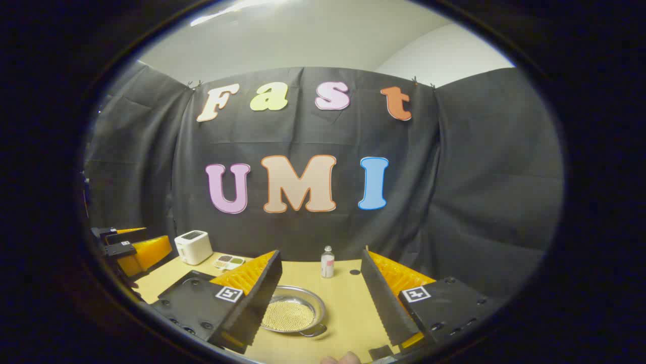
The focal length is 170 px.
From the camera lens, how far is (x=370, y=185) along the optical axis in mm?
817

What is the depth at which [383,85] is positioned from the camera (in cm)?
79.4

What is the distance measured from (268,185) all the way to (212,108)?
681 millimetres

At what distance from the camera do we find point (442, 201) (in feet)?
2.498

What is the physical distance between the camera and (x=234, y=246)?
2.486 ft

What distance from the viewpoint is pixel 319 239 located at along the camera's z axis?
0.818 metres

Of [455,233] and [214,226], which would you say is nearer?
[455,233]

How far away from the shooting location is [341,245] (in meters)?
0.833

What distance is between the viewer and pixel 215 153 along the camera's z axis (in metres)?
0.723

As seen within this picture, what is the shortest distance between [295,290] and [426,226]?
860mm

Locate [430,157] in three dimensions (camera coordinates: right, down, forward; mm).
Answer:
(656, -199, 829)

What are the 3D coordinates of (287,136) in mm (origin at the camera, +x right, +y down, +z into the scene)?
(-187, -286, 768)

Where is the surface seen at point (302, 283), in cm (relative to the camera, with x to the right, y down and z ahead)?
(-9.7, 49.3, 59.5)

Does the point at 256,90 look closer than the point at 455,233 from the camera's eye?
No

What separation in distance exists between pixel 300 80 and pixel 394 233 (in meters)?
1.183

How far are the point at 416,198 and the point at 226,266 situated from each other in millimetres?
1126

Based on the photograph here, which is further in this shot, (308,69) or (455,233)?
(308,69)

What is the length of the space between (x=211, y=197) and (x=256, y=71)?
939 mm

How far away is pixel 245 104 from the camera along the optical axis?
0.731 metres

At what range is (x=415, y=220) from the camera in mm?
864

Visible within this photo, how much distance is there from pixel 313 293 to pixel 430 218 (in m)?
0.828
